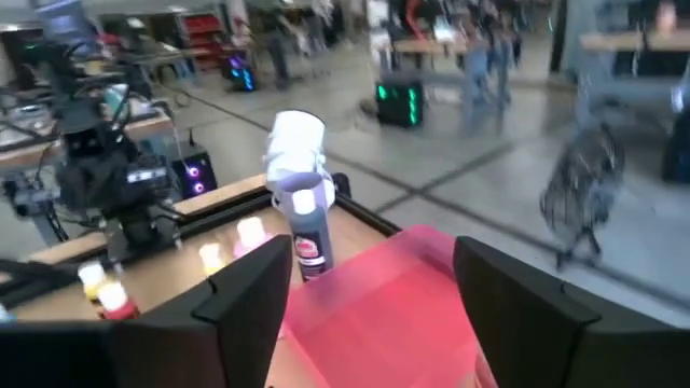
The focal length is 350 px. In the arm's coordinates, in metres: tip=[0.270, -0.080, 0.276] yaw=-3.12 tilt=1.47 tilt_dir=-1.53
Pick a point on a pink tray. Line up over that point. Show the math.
Pink tray: at (376, 291)
Spot straight below the gripper: below the image
Error right in the image ≈ -0.009 m
Error up in the image ≈ 0.298 m
Image right, in the arm's axes = (cos(yaw), sin(yaw)) = (cos(-3.12), sin(-3.12)) = (-1.000, -0.022)
Image up, in the arm's axes = (-sin(yaw), cos(yaw)) = (0.022, -1.000)
Move = error right · image right + error up · image up = -0.009 · (-1.000, -0.022) + 0.298 · (0.022, -1.000) = (0.016, -0.298) m
Target = tip + move = (0.270, -0.080) + (0.016, -0.298) = (0.286, -0.378) m
Length of the move = √(0.016² + (-0.298)²) = 0.298 m
Lined up before the move (within 0.02 m)? 0.298 ≥ 0.02, so no
